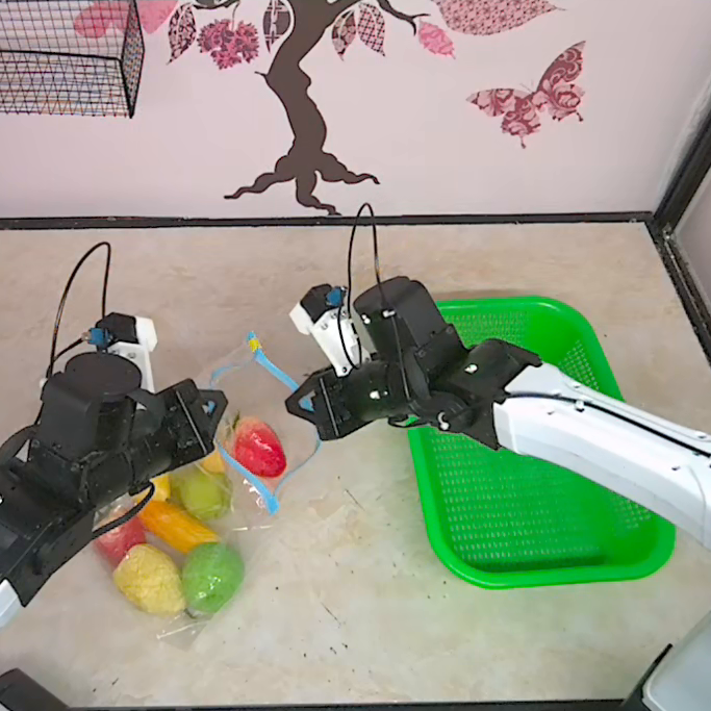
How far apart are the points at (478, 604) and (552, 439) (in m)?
0.382
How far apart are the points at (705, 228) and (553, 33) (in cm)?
44.1
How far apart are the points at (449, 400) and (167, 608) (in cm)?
42.4
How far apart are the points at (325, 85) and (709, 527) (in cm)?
79.4
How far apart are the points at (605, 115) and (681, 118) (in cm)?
11.6
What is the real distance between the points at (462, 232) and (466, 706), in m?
0.685
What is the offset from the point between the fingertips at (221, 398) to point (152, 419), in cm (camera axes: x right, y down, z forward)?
-5.0, 0.3, -10.5
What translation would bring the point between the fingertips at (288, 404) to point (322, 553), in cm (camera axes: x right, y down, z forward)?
4.1, 18.8, 7.2
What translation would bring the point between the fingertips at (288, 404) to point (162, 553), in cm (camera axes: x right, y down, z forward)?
-14.3, 17.4, 3.1
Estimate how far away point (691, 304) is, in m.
1.186
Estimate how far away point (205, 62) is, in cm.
106.6
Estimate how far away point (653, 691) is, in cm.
64.2
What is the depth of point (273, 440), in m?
0.836
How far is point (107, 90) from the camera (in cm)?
85.9
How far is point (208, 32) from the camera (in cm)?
103.1
